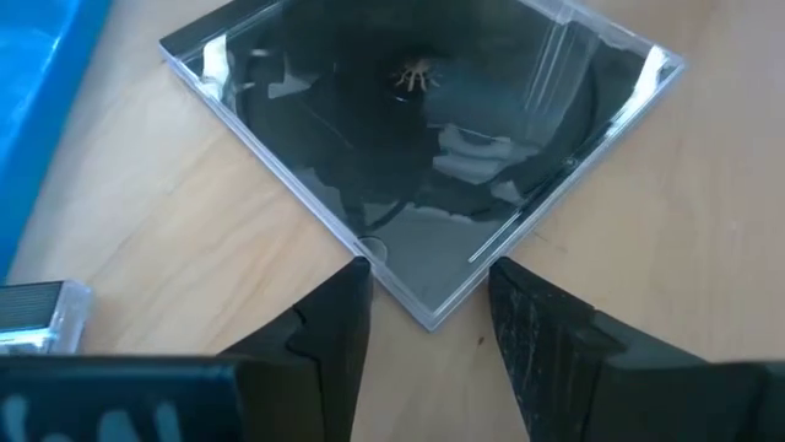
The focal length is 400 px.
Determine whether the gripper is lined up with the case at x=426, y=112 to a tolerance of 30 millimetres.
no
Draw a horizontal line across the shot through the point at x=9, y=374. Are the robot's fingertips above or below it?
above
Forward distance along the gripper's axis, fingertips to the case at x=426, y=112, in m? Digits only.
0.046
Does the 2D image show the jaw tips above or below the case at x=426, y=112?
below
